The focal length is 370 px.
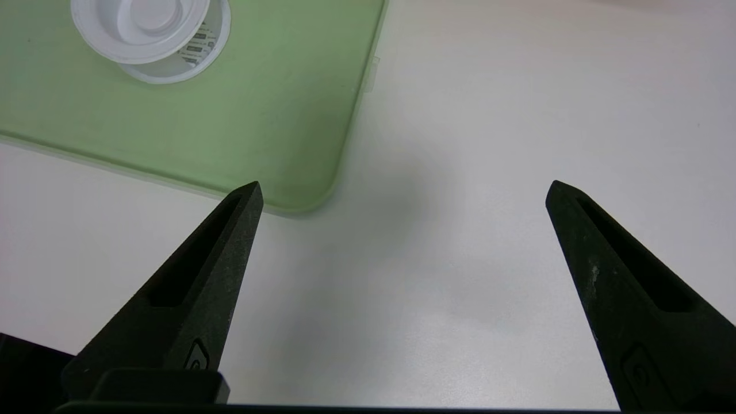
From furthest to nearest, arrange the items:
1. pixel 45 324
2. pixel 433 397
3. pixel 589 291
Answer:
pixel 45 324, pixel 433 397, pixel 589 291

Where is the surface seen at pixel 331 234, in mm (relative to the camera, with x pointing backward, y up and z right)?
(-280, -18, -30)

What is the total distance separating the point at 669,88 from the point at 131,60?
0.407 m

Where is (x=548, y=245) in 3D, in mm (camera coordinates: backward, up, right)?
(-271, -26, 130)

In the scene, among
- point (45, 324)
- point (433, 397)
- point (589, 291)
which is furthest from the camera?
point (45, 324)

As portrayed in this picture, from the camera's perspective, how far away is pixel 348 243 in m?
0.278

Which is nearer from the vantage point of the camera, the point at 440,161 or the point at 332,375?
the point at 332,375

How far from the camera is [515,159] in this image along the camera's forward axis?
28.2cm

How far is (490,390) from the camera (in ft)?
0.846

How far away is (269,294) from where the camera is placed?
27.5 cm

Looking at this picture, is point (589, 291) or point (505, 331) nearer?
point (589, 291)

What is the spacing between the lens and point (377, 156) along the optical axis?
11.33 inches

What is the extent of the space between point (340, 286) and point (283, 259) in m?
0.047

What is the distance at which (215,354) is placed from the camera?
8.7 centimetres

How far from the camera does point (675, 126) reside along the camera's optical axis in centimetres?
28.1

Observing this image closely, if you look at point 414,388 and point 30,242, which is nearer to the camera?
point 414,388

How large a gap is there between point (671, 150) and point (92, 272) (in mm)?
449

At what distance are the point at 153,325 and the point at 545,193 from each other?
0.270m

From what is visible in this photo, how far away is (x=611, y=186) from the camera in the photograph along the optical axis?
27.6cm

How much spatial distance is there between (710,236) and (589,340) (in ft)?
0.386

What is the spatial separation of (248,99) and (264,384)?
0.217 meters

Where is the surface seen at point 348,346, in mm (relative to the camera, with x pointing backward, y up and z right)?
(-267, -98, -16)

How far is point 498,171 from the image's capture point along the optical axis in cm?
28.1
